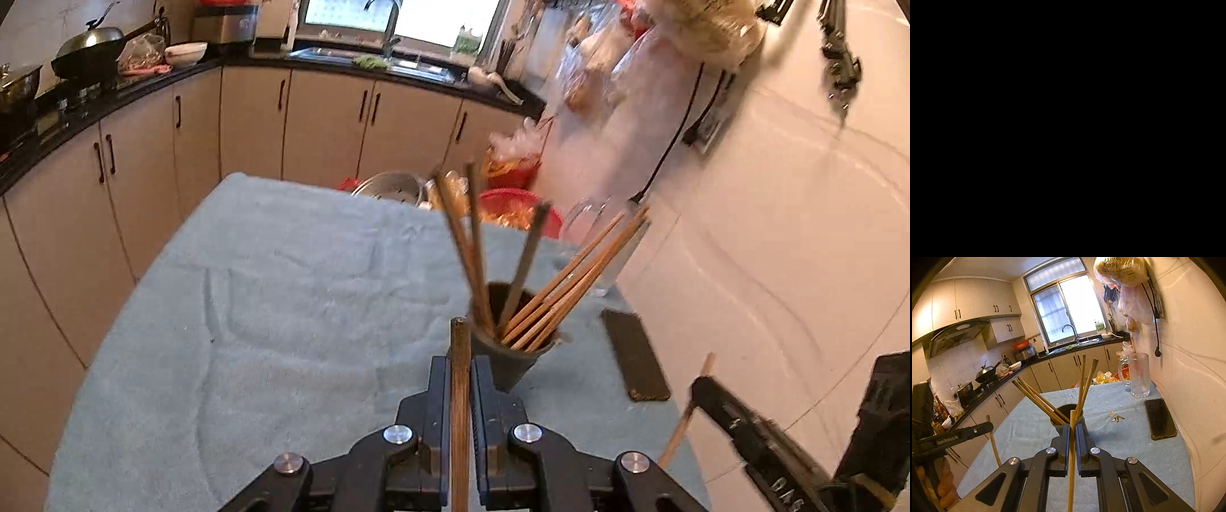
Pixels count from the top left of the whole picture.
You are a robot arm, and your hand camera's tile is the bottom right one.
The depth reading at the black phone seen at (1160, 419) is 11 inches.
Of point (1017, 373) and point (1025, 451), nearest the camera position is point (1025, 451).
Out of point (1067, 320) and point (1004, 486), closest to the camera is point (1004, 486).
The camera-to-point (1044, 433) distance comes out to 15 inches.
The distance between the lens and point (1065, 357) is 59 inches.
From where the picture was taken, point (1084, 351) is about 55 inches away.
